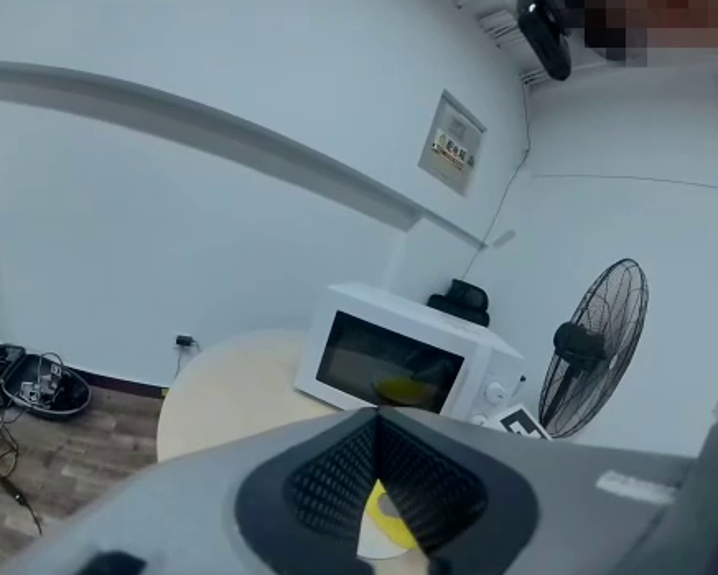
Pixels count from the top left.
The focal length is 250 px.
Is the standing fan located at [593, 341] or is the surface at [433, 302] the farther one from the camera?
the surface at [433, 302]
